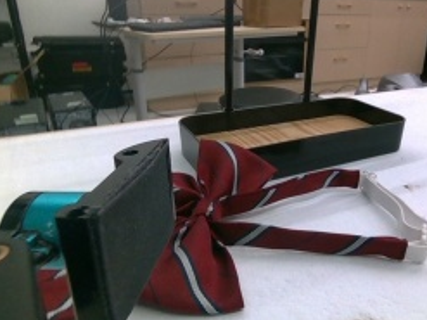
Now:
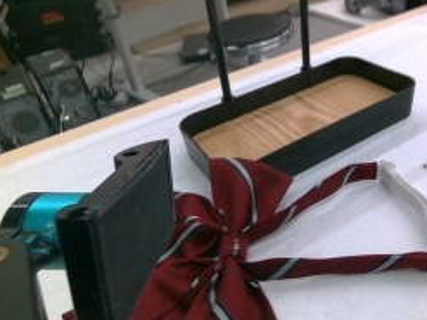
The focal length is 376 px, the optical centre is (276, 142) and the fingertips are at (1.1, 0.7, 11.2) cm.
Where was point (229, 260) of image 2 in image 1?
[200, 219]
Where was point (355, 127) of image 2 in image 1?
[343, 151]
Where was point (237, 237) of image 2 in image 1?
[213, 201]
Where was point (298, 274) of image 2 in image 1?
[266, 243]
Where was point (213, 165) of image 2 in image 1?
[203, 145]
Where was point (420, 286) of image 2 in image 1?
[387, 271]
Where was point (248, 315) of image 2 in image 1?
[209, 265]
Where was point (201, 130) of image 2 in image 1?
[198, 133]
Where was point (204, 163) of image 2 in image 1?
[196, 152]
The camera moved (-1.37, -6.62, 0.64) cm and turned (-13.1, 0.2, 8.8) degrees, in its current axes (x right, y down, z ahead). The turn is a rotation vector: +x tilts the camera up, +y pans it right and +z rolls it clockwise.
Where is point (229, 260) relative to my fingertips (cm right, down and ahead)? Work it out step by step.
Same point in image 1: (200, 219)
Lens distortion: small
Without the rotation = (200, 219) rotated by (13.1, -0.2, -8.8) degrees = (206, 143)
Parallax in y = 143 - 260 = -117 px
Pixels from centre = 143 - 142 = 1 px
Depth = (focal length * move down - pixels from centre * move ahead) / parallax = (376 * (-6.62) - 1 * 0.64) / (-117) = (-2489.12 - 0.64) / (-117) = -2489.76 / (-117) = 21.3 cm
Right of the camera = (x - centre x) * depth / focal length = (229 - 276) * 21.3 / 376 = -2.7 cm
Down from the camera = (y - centre y) * depth / focal length = (260 - 142) * 21.3 / 376 = 6.7 cm
From the fingertips = (right, down, depth) - fingertips = (-2.7, 6.7, 21.3) - (1.1, 0.7, 11.2) = (-3.8, 6.0, 10.1) cm
Would closing now pinch that exact spot? no
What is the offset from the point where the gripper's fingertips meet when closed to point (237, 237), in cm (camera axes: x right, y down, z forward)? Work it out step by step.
Same point in image 1: (213, 201)
Lens distortion: small
Without the rotation = (213, 201) rotated by (13.1, -0.2, -8.8) degrees = (216, 124)
Parallax in y = 124 - 237 = -113 px
Pixels from centre = 124 - 142 = -18 px
Depth = (focal length * move down - pixels from centre * move ahead) / parallax = (376 * (-6.62) - (-18) * 0.64) / (-113) = (-2489.12 - (-11.52)) / (-113) = -2477.6 / (-113) = 21.9 cm
Right of the camera = (x - centre x) * depth / focal length = (237 - 276) * 21.9 / 376 = -2.3 cm
Down from the camera = (y - centre y) * depth / focal length = (237 - 142) * 21.9 / 376 = 5.5 cm
From the fingertips = (right, down, depth) - fingertips = (-2.3, 5.5, 21.9) - (1.1, 0.7, 11.2) = (-3.4, 4.8, 10.7) cm
Would closing now pinch that exact spot? no
